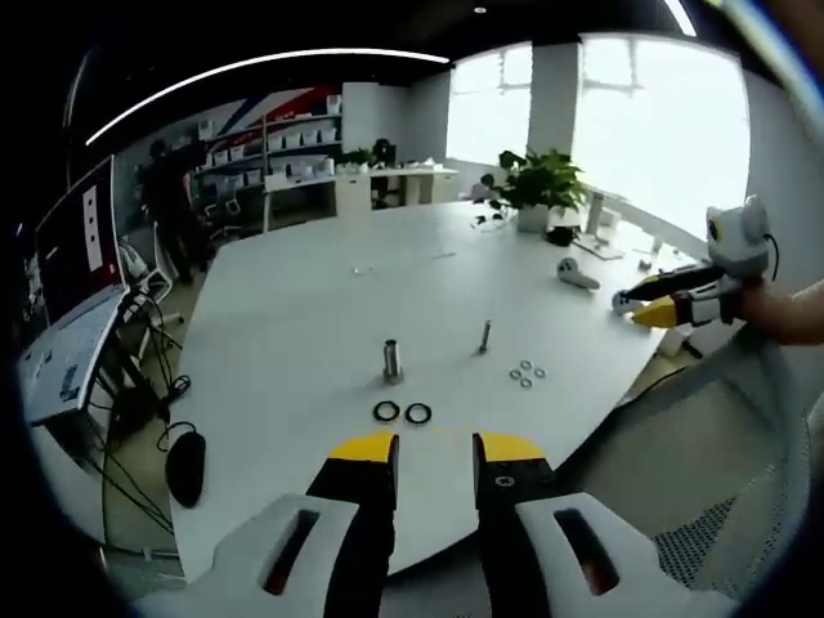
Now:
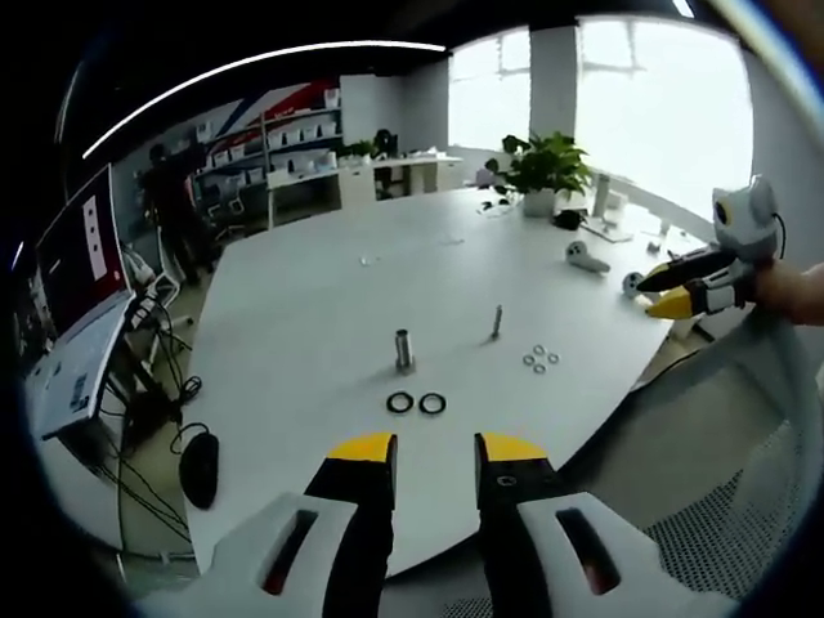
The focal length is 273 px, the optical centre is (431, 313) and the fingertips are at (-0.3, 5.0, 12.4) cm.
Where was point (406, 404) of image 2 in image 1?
[392, 413]
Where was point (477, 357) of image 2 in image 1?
[464, 369]
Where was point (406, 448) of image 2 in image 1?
[404, 451]
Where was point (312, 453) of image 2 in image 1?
[298, 458]
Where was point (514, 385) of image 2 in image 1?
[501, 398]
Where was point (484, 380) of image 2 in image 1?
[471, 392]
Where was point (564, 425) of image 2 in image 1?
[551, 436]
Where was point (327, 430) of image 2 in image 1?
[314, 436]
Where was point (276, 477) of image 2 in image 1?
[262, 479]
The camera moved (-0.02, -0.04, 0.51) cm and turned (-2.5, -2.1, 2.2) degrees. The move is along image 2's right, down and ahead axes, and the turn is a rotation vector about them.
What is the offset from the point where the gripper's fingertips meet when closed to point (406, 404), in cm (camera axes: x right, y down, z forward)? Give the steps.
Match in image 1: (392, 413)
Lens distortion: small
Corrected for the turn = (392, 413) rotated by (2.5, 2.1, -2.2) degrees = (406, 401)
Disparity in y = 401 − 404 = -3 px, too small to triangulate
Depth ≈ 32.4 cm
Right of the camera ≈ -3.1 cm
Down from the camera ≈ 11.2 cm
From the fingertips = (right, down, depth) − fingertips = (-3.1, 11.2, 32.4) − (-0.3, 5.0, 12.4) = (-2.8, 6.2, 20.0) cm
Between the fingers? no
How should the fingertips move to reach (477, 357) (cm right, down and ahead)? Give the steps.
Match in image 1: (464, 369)
Lens distortion: small
Corrected for the turn = (464, 369) rotated by (2.5, 2.1, -2.2) degrees = (476, 355)
Disparity in y = 355 − 357 = -2 px, too small to triangulate
Depth ≈ 38.5 cm
Right of the camera = (x − centre x) × depth ÷ focal length = (477 − 431) × 38.5 ÷ 273 = 6.5 cm
Down from the camera = (y − centre y) × depth ÷ focal length = (357 − 313) × 38.5 ÷ 273 = 6.2 cm
From the fingertips = (right, down, depth) − fingertips = (6.5, 6.2, 38.5) − (-0.3, 5.0, 12.4) = (6.8, 1.2, 26.1) cm
Between the fingers? no
